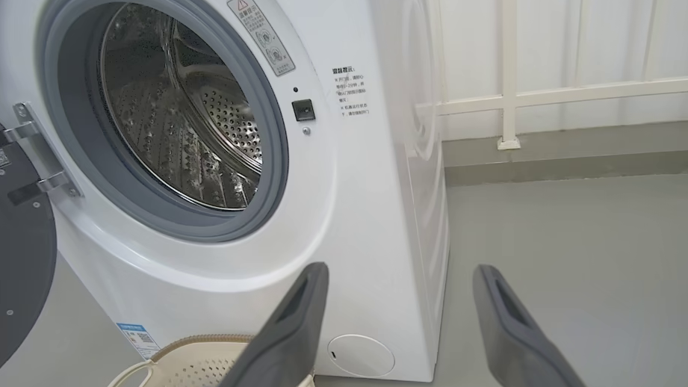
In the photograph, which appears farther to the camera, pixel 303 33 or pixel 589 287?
pixel 589 287

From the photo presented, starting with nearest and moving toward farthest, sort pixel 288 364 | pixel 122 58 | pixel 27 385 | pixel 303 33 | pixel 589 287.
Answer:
pixel 288 364
pixel 303 33
pixel 122 58
pixel 589 287
pixel 27 385

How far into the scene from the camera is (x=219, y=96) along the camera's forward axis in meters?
0.713

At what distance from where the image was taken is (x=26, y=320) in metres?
0.534

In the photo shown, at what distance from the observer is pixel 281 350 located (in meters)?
0.076

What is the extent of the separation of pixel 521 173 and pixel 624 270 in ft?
1.475

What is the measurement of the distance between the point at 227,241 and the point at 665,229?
90.8cm

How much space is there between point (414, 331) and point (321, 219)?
20.5cm

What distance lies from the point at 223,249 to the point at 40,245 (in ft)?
0.788

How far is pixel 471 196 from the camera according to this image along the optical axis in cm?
108.0

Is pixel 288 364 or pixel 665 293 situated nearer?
pixel 288 364

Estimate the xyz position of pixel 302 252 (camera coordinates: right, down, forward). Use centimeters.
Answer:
(-5.4, 7.9, 50.6)

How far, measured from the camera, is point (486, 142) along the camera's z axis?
3.929 feet

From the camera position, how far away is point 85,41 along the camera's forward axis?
48.2 centimetres

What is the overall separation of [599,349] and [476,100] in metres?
0.773

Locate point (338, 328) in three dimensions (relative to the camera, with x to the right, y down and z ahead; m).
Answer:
(-0.009, 0.198, 0.543)

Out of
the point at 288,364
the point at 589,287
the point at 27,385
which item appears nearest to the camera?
the point at 288,364

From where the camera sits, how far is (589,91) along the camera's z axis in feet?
3.372

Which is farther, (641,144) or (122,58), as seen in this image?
(641,144)

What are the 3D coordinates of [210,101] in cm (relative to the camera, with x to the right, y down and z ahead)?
(-24.0, -16.6, 71.5)

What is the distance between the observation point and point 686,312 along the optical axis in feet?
1.819

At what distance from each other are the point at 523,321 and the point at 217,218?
1.739ft

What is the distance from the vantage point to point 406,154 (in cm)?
41.6
